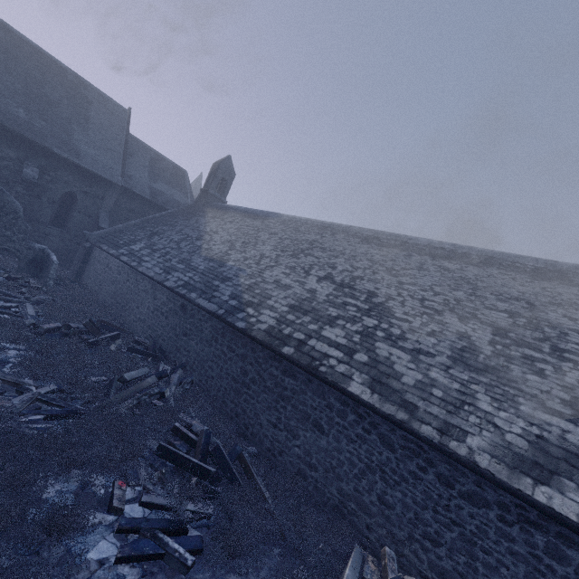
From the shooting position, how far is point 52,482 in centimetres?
476

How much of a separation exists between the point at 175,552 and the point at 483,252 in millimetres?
13055

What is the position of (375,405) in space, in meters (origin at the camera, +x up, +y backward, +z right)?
(-2.50, -6.22, 1.86)

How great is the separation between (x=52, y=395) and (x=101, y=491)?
10.4ft

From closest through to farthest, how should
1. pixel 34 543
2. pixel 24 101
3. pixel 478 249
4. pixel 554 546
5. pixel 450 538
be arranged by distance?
pixel 34 543 → pixel 554 546 → pixel 450 538 → pixel 478 249 → pixel 24 101

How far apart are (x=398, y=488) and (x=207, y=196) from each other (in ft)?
72.7

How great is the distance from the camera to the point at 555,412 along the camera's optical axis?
224 inches

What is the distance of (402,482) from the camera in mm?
5766

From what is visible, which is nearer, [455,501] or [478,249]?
[455,501]

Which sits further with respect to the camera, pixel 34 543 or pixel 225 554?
pixel 225 554

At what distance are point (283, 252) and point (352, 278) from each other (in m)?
3.93

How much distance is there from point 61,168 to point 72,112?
4426 millimetres

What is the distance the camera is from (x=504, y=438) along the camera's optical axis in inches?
211

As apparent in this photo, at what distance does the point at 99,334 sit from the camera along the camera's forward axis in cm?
1070

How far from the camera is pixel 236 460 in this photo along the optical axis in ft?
22.4

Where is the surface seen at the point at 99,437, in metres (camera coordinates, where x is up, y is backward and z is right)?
(-2.97, -5.80, -3.80)

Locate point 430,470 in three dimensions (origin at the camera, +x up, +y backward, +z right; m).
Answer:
(-3.48, -5.55, 2.70)

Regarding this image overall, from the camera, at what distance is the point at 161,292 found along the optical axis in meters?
12.6

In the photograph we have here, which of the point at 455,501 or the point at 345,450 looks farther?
the point at 345,450

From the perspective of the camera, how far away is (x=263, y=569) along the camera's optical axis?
4.75 metres

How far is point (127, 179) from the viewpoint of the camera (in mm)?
21578

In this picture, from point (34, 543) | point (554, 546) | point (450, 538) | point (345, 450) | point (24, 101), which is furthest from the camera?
point (24, 101)

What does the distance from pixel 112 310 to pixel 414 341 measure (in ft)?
45.8
